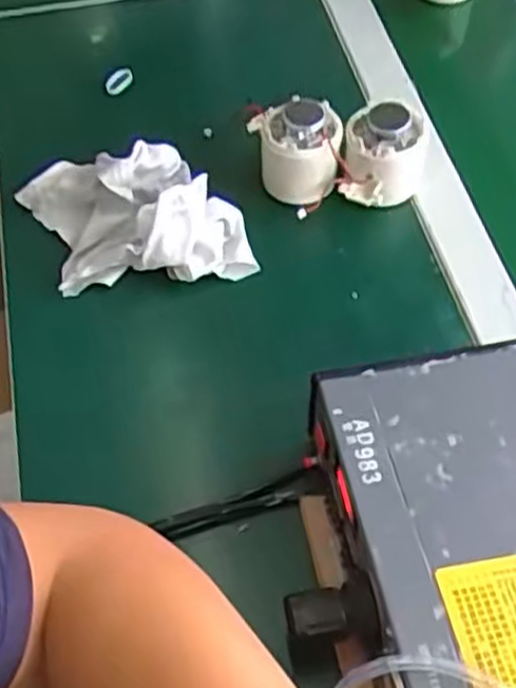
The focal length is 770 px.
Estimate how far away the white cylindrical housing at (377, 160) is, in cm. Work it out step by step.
Edge pixels: (382, 100), (382, 207)
Real size ~ 7.6 cm
Size in pixels = 207 - 100 = 107 px
Distance from the camera = focal length * real size / size in pixels = 770 * 7.6 / 107 = 54.7 cm
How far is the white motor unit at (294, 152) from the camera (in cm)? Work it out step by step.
Edge pixels: (296, 95), (296, 207)
Real size ~ 8.2 cm
Size in pixels = 207 - 95 = 112 px
Distance from the camera = focal length * real size / size in pixels = 770 * 8.2 / 112 = 56.4 cm
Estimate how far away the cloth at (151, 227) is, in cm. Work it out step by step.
Edge pixels: (23, 207), (237, 207)
Real size ~ 15.1 cm
Size in pixels = 237 - 23 = 214 px
Distance from the camera = focal length * real size / size in pixels = 770 * 15.1 / 214 = 54.3 cm
